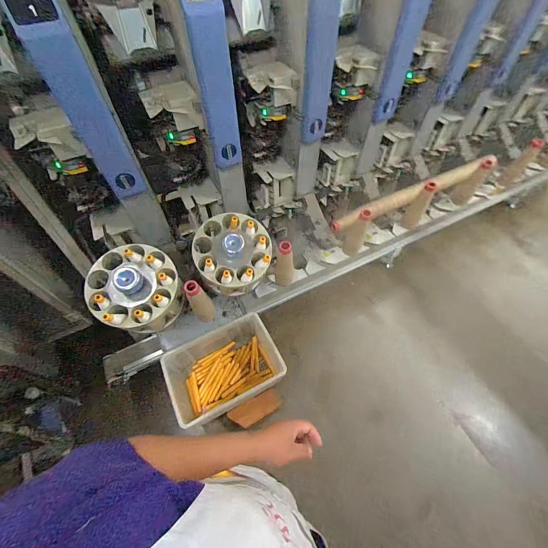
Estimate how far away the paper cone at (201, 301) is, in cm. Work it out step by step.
Endpoints: (188, 280), (211, 321)
Real span ≈ 14.5 cm
Apparent span = √((211 - 188)² + (321 - 280)²) = 47 px
Focal length ≈ 270 px
Depth = focal length · real span / apparent span = 270 · 14.5 / 47 = 83.3 cm
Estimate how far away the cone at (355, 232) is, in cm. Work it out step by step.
Endpoints: (364, 208), (348, 255)
Real span ≈ 19.0 cm
Apparent span = √((364 - 348)² + (255 - 208)²) = 50 px
Depth = focal length · real span / apparent span = 270 · 19.0 / 50 = 102.6 cm
